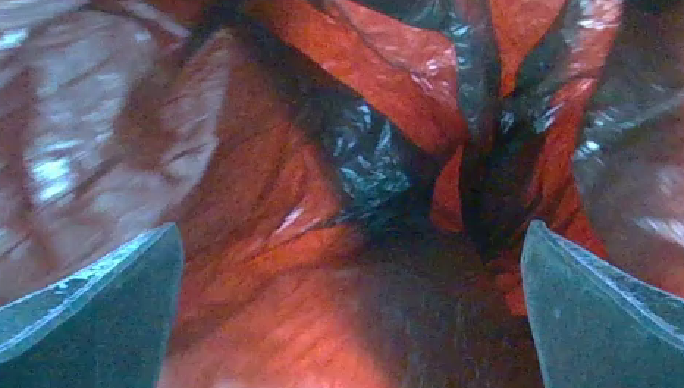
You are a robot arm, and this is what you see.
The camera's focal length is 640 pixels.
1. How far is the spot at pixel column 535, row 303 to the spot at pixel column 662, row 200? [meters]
0.088 meters
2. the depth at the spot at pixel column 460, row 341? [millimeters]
281 millimeters
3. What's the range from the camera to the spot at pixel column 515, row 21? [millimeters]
260 millimeters
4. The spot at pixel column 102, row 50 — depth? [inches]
7.9 inches
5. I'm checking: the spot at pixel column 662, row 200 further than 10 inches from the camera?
no
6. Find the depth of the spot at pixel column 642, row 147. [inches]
8.1 inches
